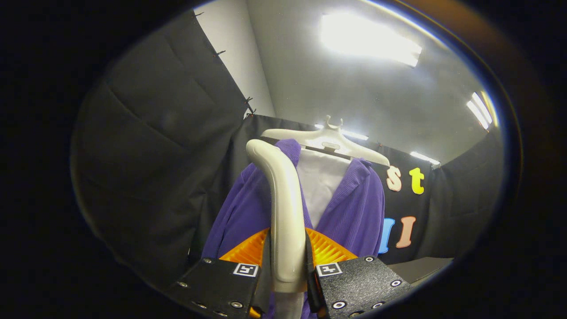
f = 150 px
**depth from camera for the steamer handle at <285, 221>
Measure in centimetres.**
It's about 11.1 centimetres away.

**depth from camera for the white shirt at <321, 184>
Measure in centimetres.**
It's about 31.5 centimetres away.

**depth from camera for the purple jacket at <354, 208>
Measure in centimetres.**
It's about 26.3 centimetres away.

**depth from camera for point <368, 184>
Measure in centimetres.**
It's about 29.6 centimetres away.

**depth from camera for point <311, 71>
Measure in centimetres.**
It's about 183.6 centimetres away.

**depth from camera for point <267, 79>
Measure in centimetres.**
It's about 225.2 centimetres away.

